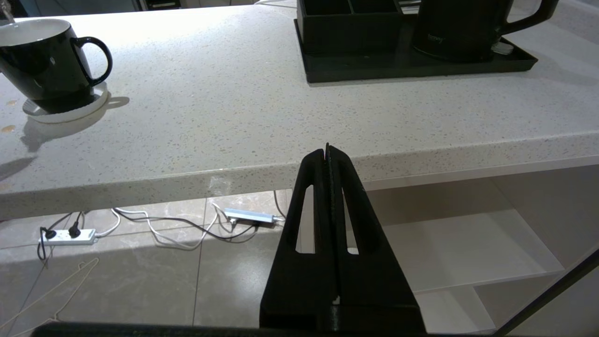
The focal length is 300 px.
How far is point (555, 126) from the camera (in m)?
0.344
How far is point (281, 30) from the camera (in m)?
0.598
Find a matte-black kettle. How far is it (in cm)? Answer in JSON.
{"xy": [462, 26], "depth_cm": 44.0}
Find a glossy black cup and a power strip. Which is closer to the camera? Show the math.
Glossy black cup: at (44, 67), depth: about 34.2 cm
Power strip: at (86, 239), depth: about 129.1 cm
Depths: 34.2 < 129.1
Closer: glossy black cup
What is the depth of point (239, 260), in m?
1.220
